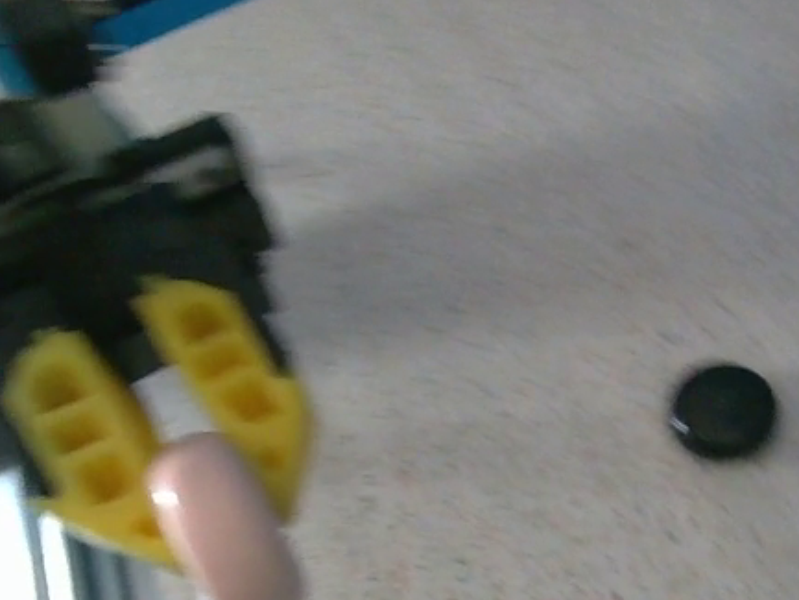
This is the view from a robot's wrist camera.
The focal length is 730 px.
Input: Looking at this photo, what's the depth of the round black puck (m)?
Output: 0.327 m
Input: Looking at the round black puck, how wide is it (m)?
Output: 0.046 m
